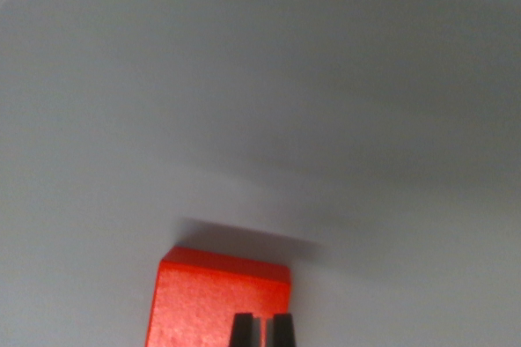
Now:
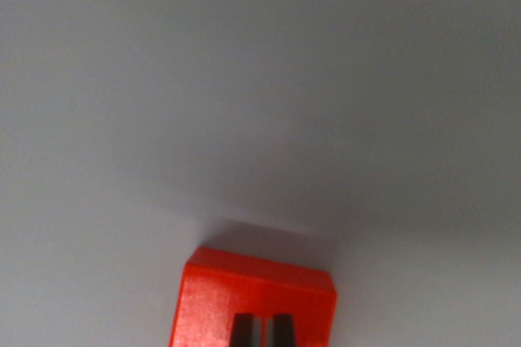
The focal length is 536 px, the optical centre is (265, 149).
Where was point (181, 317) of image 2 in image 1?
[157, 307]
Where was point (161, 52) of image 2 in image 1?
[139, 75]
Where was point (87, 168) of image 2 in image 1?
[74, 177]
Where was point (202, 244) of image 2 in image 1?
[176, 244]
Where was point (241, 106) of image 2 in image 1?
[210, 122]
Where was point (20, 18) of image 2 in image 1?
[14, 45]
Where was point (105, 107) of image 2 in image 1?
[90, 124]
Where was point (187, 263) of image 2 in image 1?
[163, 260]
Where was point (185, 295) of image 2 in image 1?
[160, 288]
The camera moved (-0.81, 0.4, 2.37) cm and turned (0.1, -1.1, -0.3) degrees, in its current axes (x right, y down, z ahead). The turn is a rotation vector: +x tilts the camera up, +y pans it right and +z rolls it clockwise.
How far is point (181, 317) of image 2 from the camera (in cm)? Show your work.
Same point in image 1: (157, 307)
Lens distortion: small
With the camera's turn undone = (157, 307) rotated by (-0.1, 1.1, 0.3) degrees = (167, 307)
Shift in x = 167 − 181 = -14 px
Pixels from centre = 167 − 265 = -98 px
Depth = (focal length × move right − pixels from centre × move ahead) ÷ shift = (536 × (-0.81) − (-98) × 2.37) ÷ (-14) = (-434.16 − (-232.26)) ÷ (-14) = -201.9 ÷ (-14) = 14.4 cm
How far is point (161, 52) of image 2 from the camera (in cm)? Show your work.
Same point in image 1: (139, 75)
Lens distortion: small
With the camera's turn undone = (139, 75) rotated by (-0.1, 1.1, 0.3) degrees = (150, 76)
Shift in y = 76 − 52 = 24 px
Pixels from centre = 76 − 149 = -73 px
Depth = (focal length × move down − pixels from centre × move ahead) ÷ shift = (536 × 0.4 − (-73) × 2.37) ÷ 24 = (214.4 − (-173.01)) ÷ 24 = 387.41 ÷ 24 = 16.1 cm
